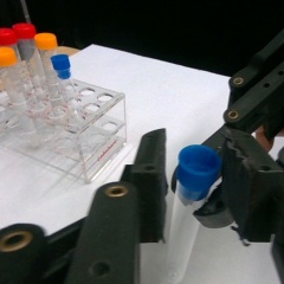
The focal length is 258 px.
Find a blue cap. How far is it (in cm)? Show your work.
Position in the image: (198, 169)
Edge pixels: (198, 145), (198, 200)
Span in pixels = 200 − 145 = 55 px
Actual span ≈ 2.3 cm
Distance from the camera = focal length × actual span / span in pixels = 258 × 2.3 / 55 = 10.8 cm
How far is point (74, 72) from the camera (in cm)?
46.6
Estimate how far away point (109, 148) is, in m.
0.298
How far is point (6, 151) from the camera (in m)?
0.303
